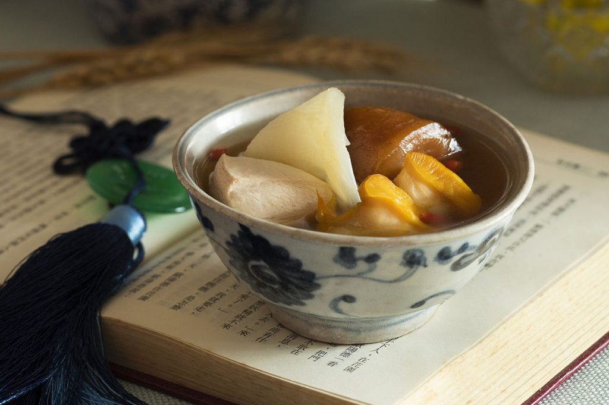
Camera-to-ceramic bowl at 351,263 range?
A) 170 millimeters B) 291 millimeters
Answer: B
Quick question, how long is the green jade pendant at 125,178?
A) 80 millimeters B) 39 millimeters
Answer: B
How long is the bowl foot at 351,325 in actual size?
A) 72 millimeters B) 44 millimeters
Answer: B
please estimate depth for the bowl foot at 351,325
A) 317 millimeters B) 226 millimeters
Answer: A
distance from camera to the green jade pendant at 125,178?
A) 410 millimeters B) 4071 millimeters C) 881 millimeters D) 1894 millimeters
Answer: A
